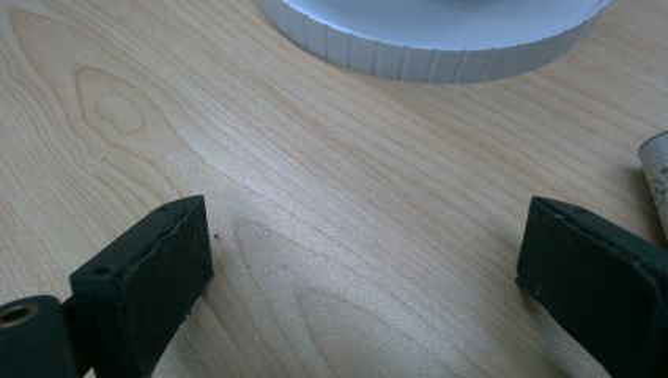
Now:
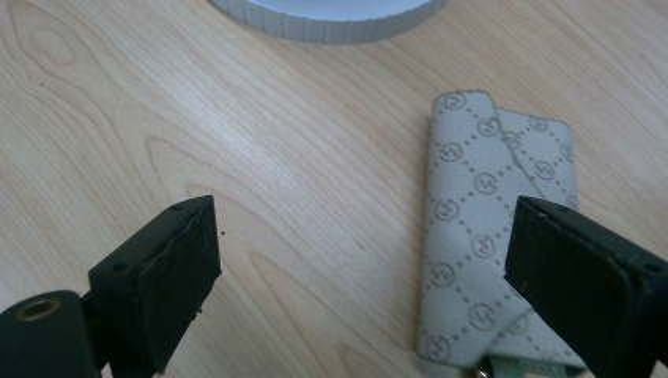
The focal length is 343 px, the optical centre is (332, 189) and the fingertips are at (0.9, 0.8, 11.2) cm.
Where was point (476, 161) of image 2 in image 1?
out of view
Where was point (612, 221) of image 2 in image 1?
out of view
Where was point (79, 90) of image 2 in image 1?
[148, 163]
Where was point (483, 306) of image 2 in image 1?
out of view
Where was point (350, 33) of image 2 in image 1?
[489, 66]
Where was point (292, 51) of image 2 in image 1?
[412, 95]
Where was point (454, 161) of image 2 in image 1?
out of view
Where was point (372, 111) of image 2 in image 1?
[541, 164]
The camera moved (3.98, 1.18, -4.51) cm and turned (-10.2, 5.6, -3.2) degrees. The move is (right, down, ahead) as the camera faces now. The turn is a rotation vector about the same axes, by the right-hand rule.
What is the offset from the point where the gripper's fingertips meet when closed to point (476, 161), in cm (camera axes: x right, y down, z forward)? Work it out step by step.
Same point in image 1: out of view, so can't triangulate
Estimated depth ≈ 13.1 cm
Right of the camera = (x − centre x) × depth ÷ focal length = (476 − 332) × 13.1 ÷ 343 = 5.5 cm
Down from the camera = (y − centre y) × depth ÷ focal length = (161 − 189) × 13.1 ÷ 343 = -1.1 cm
From the fingertips = (right, down, depth) − fingertips = (5.5, -1.1, 13.1) − (0.9, 0.8, 11.2) = (4.6, -1.9, 1.9) cm
Between the fingers? no
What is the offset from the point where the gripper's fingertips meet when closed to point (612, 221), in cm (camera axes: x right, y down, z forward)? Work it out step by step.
Same point in image 1: out of view, so can't triangulate
Estimated depth ≈ 15.6 cm
Right of the camera ≈ 12.9 cm
Down from the camera ≈ 1.4 cm
From the fingertips = (right, down, depth) − fingertips = (12.9, 1.4, 15.6) − (0.9, 0.8, 11.2) = (12.0, 0.6, 4.4) cm
Between the fingers? no
